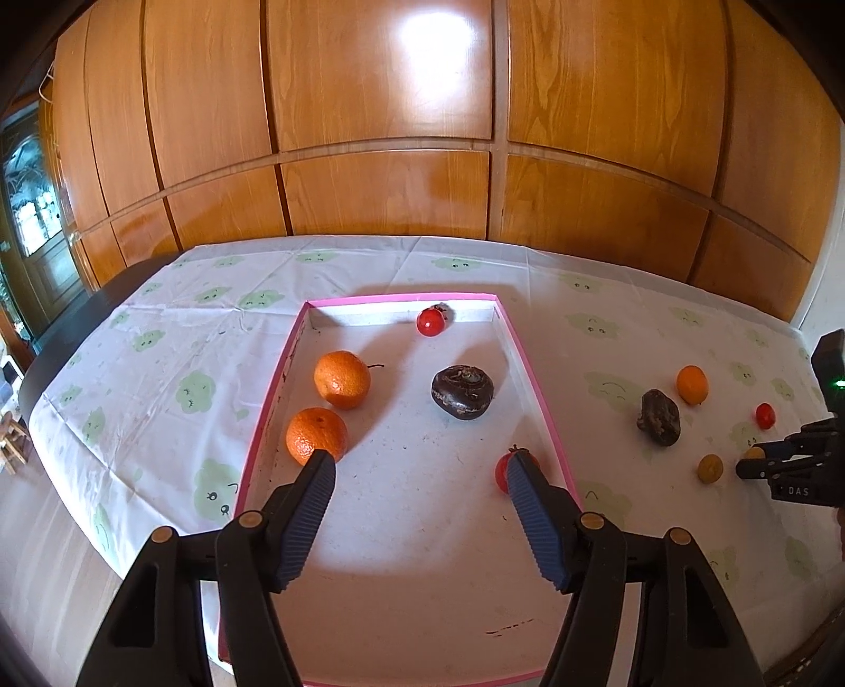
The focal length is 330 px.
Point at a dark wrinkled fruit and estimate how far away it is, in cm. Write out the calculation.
Position in the image: (462, 390)
Opposite edges: (436, 374), (489, 405)
Apparent size = sqrt((489 - 436)**2 + (405 - 374)**2) = 61 px
Actual size ~ 4.3 cm
Depth = focal length * actual size / apparent size = 330 * 4.3 / 61 = 23.3 cm
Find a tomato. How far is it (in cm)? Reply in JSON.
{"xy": [429, 321], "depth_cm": 28.4}
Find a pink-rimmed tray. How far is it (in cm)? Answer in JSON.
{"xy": [421, 583], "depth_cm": 14.8}
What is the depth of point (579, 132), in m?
0.333
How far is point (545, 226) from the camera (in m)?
0.453
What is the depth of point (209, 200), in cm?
52.3
